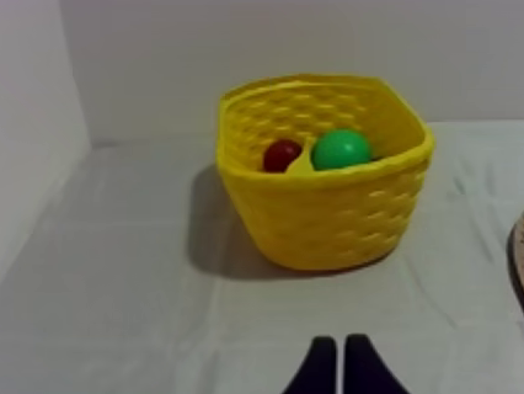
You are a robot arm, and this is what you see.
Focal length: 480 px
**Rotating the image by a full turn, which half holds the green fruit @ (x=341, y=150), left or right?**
right

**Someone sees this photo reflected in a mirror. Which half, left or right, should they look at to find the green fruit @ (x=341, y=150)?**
left

